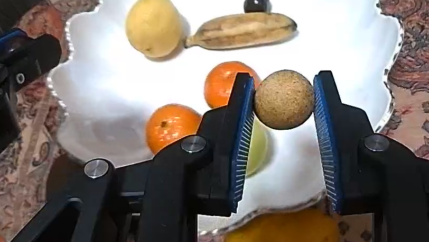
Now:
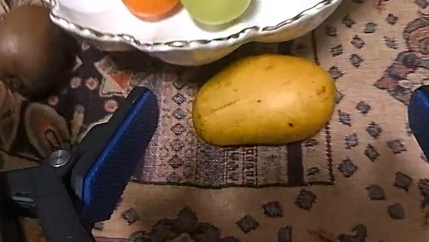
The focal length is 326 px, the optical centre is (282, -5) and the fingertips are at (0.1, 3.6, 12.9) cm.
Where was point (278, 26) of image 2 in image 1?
[284, 209]
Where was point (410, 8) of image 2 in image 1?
[417, 135]
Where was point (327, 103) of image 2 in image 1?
out of view
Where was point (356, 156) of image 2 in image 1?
out of view
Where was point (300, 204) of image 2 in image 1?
out of view
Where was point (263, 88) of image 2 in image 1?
[277, 241]
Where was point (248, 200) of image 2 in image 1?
out of view
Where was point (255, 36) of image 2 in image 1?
[267, 212]
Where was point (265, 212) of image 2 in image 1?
out of view
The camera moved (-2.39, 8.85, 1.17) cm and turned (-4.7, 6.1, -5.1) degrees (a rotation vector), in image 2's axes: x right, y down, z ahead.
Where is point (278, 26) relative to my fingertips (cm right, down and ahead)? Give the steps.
Match in image 1: (284, 209)
Lens distortion: too large to triangulate
Estimated depth ≈ 14.4 cm
Right of the camera = (x − centre x) × depth ÷ focal length = (278 − 282) × 14.4 ÷ 326 = -0.2 cm
Down from the camera = (y − centre y) × depth ÷ focal length = (26 − (-5)) × 14.4 ÷ 326 = 1.4 cm
From the fingertips = (right, down, depth) − fingertips = (-0.2, 1.4, 14.4) − (0.1, 3.6, 12.9) = (-0.3, -2.2, 1.5) cm
If I closed now, would that point be between the fingertips? no
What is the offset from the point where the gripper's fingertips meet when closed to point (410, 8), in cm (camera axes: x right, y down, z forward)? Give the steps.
Match in image 1: (417, 135)
Lens distortion: too large to triangulate
Estimated depth ≈ 23.0 cm
Right of the camera ≈ 9.6 cm
Down from the camera ≈ 1.0 cm
From the fingertips = (right, down, depth) − fingertips = (9.6, 1.0, 23.0) − (0.1, 3.6, 12.9) = (9.5, -2.6, 10.1) cm
If I closed now, would that point be between the fingertips? no
